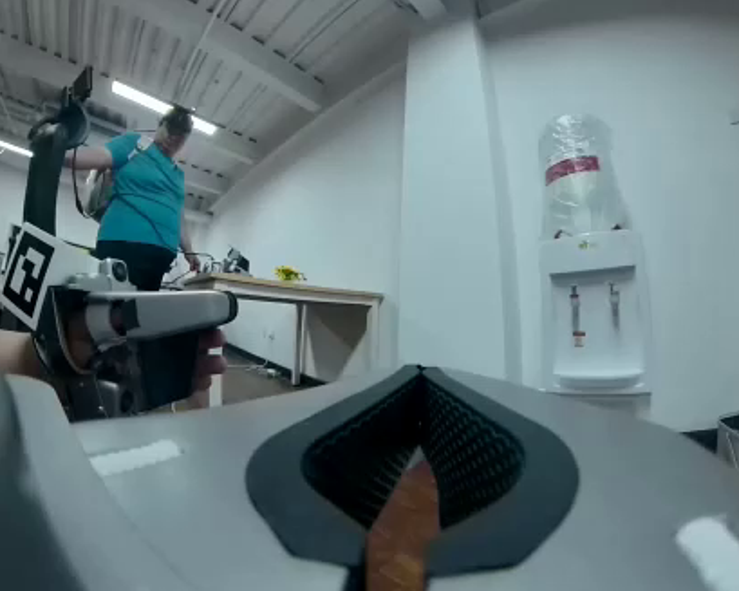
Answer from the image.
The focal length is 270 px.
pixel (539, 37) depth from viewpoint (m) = 0.96
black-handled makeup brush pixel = not visible
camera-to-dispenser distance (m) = 0.61
